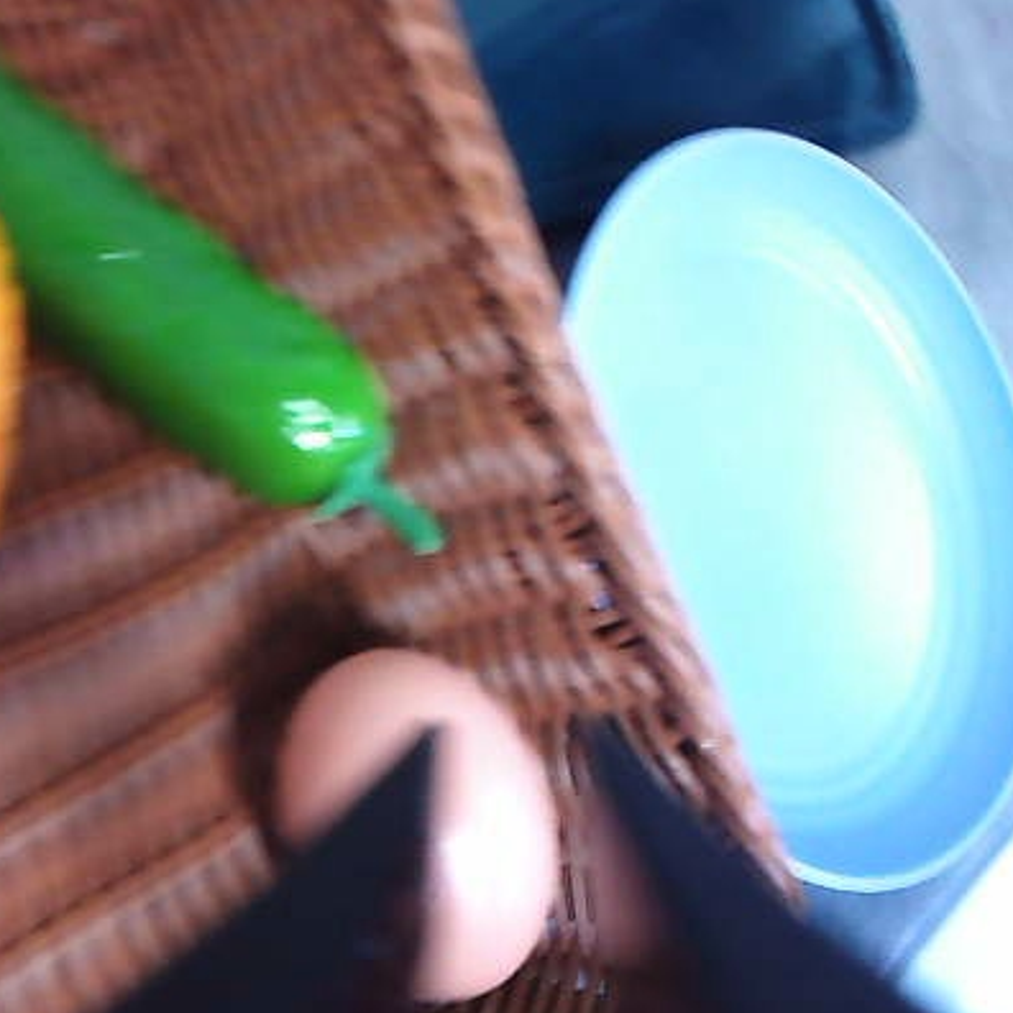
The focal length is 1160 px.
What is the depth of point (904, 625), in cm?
35.2
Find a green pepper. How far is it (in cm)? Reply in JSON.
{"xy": [226, 364], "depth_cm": 19.0}
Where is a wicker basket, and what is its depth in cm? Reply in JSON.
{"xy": [236, 19], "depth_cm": 21.3}
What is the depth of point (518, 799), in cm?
19.8
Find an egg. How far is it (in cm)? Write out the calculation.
Position in the image: (492, 824)
Edges: (317, 682), (536, 942)
Span in the image = sqrt((536 - 317)**2 + (942 - 682)**2) = 340 px
Physical span ~ 5.8 cm
Depth = focal length * physical span / span in the image = 1160 * 5.8 / 340 = 19.8 cm
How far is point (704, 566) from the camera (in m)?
0.30
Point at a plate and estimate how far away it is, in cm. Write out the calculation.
Position in the image: (799, 390)
Edges: (693, 137), (984, 822)
Span in the image = sqrt((984 - 693)**2 + (822 - 137)**2) = 744 px
Physical span ~ 20.3 cm
Depth = focal length * physical span / span in the image = 1160 * 20.3 / 744 = 31.7 cm
